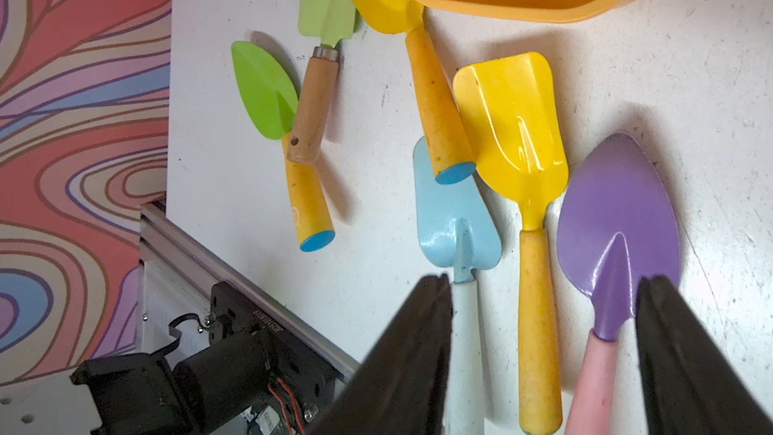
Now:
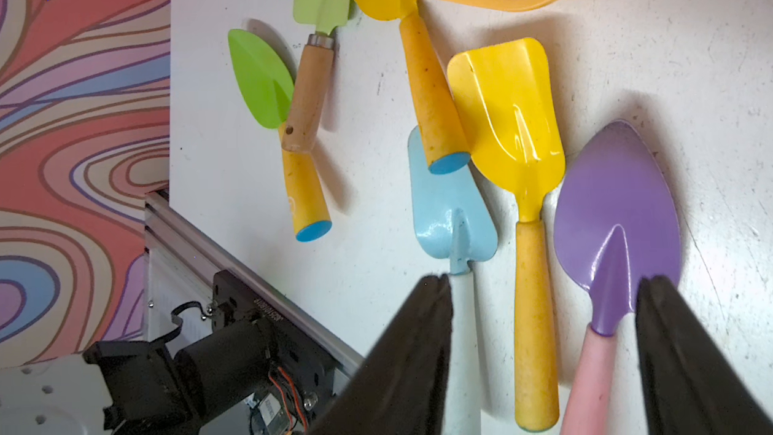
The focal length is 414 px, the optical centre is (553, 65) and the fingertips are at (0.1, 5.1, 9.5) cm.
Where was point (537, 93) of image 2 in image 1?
[541, 105]
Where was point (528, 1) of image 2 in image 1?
[558, 18]
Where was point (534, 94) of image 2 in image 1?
[538, 106]
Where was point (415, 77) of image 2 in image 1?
[421, 89]
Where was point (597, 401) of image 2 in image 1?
[599, 405]
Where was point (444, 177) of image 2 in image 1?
[450, 187]
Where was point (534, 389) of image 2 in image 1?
[538, 394]
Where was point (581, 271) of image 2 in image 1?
[583, 278]
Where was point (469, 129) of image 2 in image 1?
[474, 140]
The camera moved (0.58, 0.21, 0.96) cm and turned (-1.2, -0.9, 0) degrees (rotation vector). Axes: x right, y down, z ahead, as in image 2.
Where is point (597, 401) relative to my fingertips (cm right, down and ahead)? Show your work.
Match in image 1: (599, 405)
Lens distortion: small
With the camera's turn undone = (599, 405) rotated by (1.2, 0.9, 0) degrees = (605, 391)
Disparity in y = 391 - 401 = -10 px
Pixels from centre = 391 - 65 = 326 px
Depth = (focal length · move down - pixels from centre · move ahead) / disparity = (414 · 0.21 - 326 · 0.96) / (-10) = (86.94 - 312.96) / (-10) = -226.02 / (-10) = 22.6 cm
Right of the camera ≈ 2.4 cm
Down from the camera ≈ 17.1 cm
From the fingertips = (right, down, depth) - fingertips = (2.4, 17.1, 22.6) - (0.1, 5.1, 9.5) = (2.3, 12.0, 13.1) cm
Between the fingers? no
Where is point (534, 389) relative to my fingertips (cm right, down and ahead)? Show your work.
Match in image 1: (538, 394)
Lens distortion: small
With the camera's turn undone = (538, 394) rotated by (1.2, 0.9, 0) degrees = (545, 380)
Disparity in x = 545 - 534 = 11 px
Pixels from centre = 545 - 553 = -8 px
Depth = (focal length · move right - pixels from centre · move ahead) / disparity = (414 · 0.58 - (-8) · 0.96) / 11 = (240.12 - (-7.68)) / 11 = 247.8 / 11 = 22.5 cm
Right of the camera ≈ -1.0 cm
Down from the camera ≈ 16.5 cm
From the fingertips = (right, down, depth) - fingertips = (-1.0, 16.5, 22.5) - (0.1, 5.1, 9.5) = (-1.1, 11.4, 13.0) cm
Between the fingers? no
